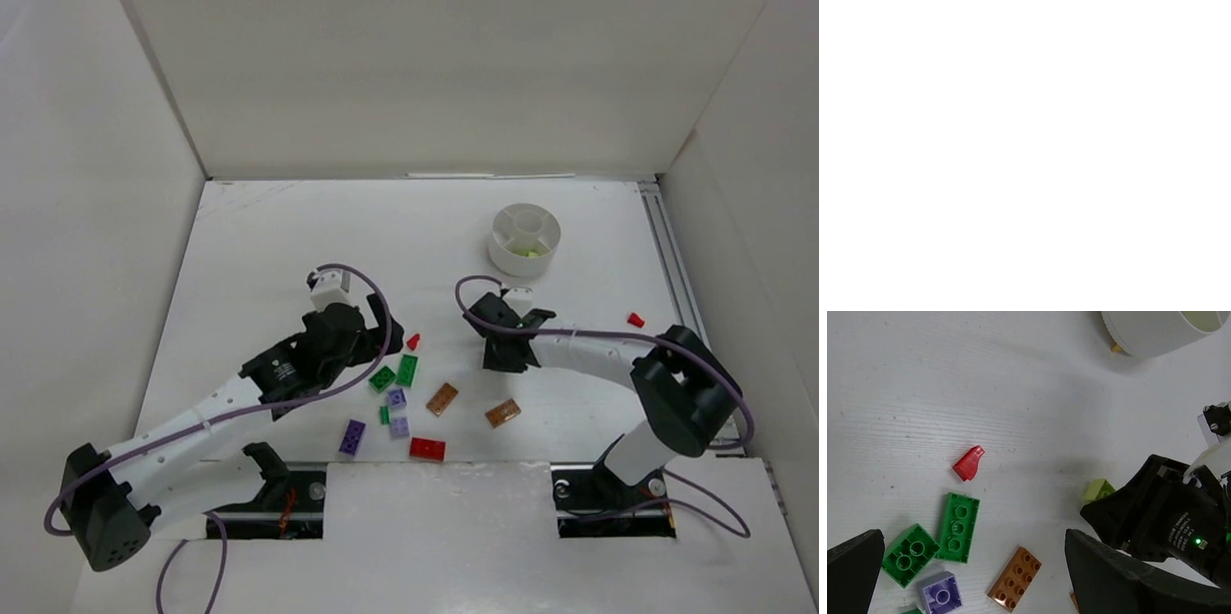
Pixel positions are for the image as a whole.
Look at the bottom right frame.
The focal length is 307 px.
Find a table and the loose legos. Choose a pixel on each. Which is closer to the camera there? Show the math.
Table: at (850, 404), depth ≈ 25.8 cm
Loose legos: at (959, 527), depth ≈ 29.7 cm
Compare the depths: 25.8 < 29.7
Closer: table
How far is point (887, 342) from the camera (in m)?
0.272
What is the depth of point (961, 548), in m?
0.296
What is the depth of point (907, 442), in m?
0.281
